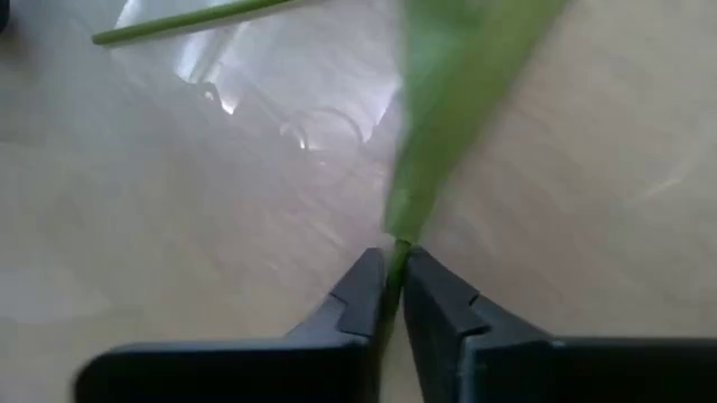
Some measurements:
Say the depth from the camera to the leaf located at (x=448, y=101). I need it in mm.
94
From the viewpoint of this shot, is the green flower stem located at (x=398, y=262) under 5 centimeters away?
No
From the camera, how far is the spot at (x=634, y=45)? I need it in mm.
81
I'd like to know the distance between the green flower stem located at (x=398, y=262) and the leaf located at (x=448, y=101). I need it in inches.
1.7
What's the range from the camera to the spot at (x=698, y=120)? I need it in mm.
77
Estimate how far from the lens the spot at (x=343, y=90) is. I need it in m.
0.103
